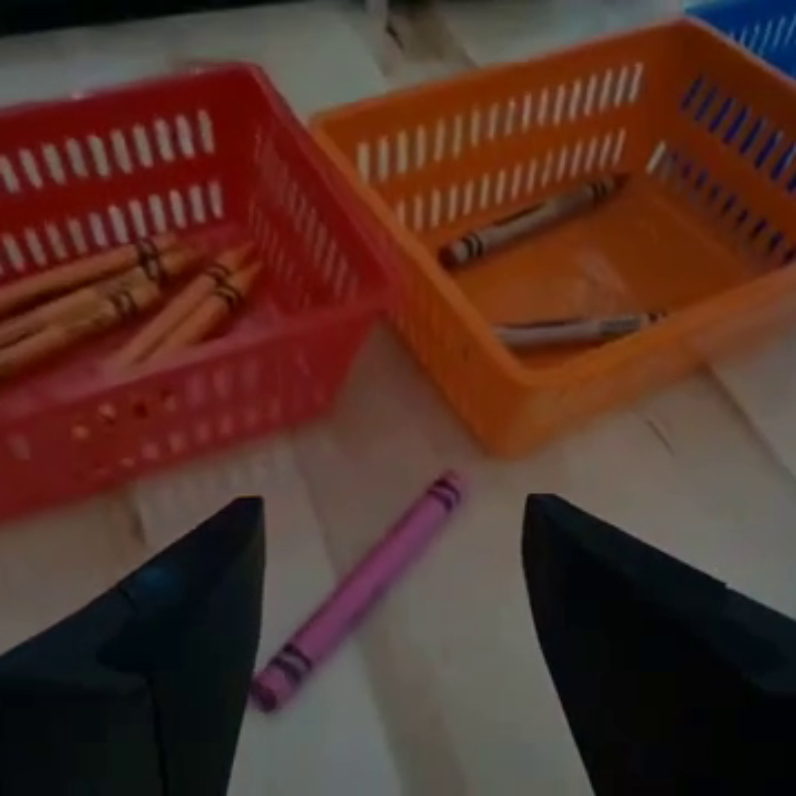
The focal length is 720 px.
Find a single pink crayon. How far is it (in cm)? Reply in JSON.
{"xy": [354, 590], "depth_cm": 18.3}
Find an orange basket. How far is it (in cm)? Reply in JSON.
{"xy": [619, 219], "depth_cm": 27.5}
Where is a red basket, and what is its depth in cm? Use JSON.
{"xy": [34, 330], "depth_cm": 22.4}
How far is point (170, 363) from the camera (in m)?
0.165
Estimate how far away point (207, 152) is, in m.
0.242
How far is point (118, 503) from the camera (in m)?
0.199
